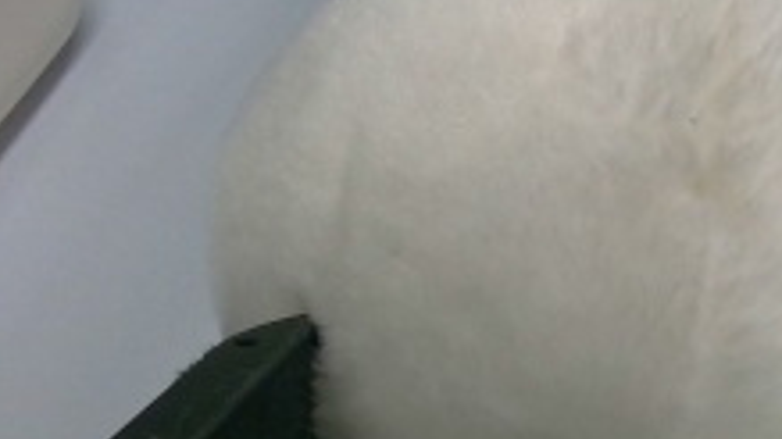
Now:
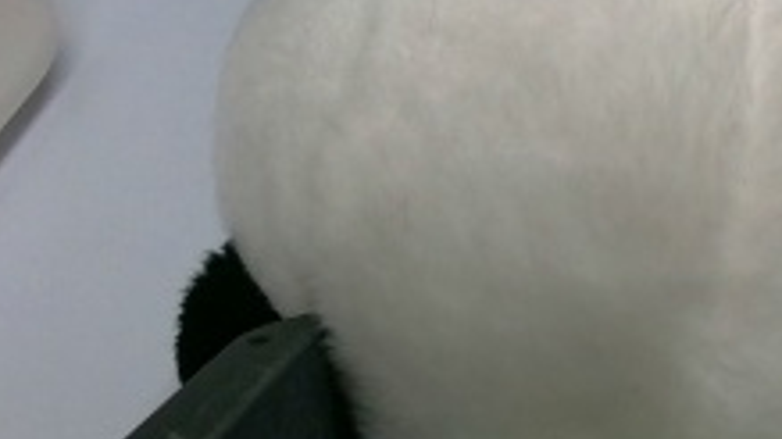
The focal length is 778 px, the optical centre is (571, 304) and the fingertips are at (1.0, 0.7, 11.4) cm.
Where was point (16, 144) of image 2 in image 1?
[41, 107]
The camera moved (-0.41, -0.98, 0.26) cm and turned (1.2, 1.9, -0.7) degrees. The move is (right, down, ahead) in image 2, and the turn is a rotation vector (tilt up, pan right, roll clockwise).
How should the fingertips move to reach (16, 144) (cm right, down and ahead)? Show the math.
Match in image 1: (41, 107)
Lens distortion: small
Without the rotation = (41, 107) rotated by (-1.2, -1.9, 0.7) degrees = (8, 113)
Parallax in y = 113 - 144 = -31 px
Pixels from centre = 113 - 304 = -191 px
Depth = (focal length * move down - pixels from centre * move ahead) / parallax = (778 * (-0.98) - (-191) * 0.26) / (-31) = (-762.44 - (-49.66)) / (-31) = -712.78 / (-31) = 23.0 cm
Right of the camera ~ -16.6 cm
Down from the camera ~ -4.8 cm
Offset = (right, down, depth) - fingertips = (-16.6, -4.8, 23.0) - (1.0, 0.7, 11.4) = (-17.6, -5.5, 11.6) cm
Would closing now pinch that exact spot? no
